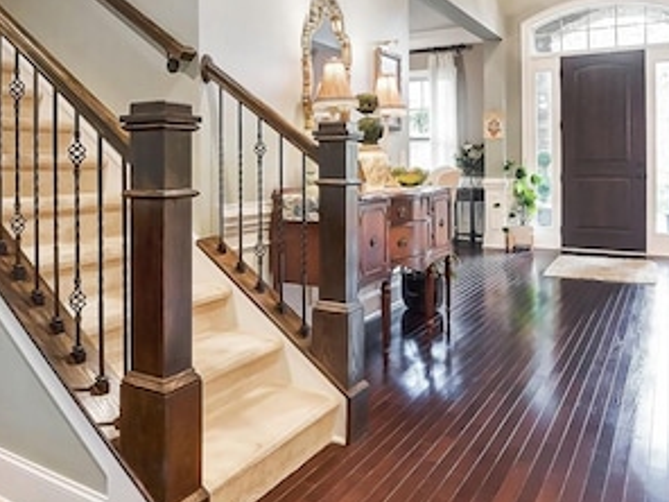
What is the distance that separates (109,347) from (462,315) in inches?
130

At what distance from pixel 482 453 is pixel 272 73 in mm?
2069

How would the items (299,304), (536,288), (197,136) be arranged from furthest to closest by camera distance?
(536,288), (299,304), (197,136)

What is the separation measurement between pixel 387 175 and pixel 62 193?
1.91 metres

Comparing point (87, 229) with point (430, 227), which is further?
point (430, 227)

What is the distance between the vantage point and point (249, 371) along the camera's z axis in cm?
282

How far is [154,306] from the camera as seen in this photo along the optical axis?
71.3 inches

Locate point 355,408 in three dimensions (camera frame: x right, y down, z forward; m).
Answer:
(0.06, 0.62, 2.91)

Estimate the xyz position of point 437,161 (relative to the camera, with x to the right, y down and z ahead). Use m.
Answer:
(1.33, -1.25, 9.64)

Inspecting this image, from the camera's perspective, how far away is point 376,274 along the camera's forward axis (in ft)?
11.5

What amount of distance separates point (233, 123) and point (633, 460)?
216 cm

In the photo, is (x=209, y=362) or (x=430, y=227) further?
(x=430, y=227)

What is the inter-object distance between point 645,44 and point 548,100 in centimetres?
114

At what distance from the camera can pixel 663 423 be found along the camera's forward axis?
334 centimetres

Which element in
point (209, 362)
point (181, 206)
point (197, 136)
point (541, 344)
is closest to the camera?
point (181, 206)

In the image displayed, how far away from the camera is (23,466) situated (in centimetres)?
213

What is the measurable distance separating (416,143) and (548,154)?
5.44ft

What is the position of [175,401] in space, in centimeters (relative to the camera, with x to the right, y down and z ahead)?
(-44, 40, 185)

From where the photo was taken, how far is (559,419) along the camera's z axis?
332 cm

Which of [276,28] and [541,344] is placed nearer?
[276,28]

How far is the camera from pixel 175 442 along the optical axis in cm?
187

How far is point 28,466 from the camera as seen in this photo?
212 centimetres

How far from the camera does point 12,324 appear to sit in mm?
2076
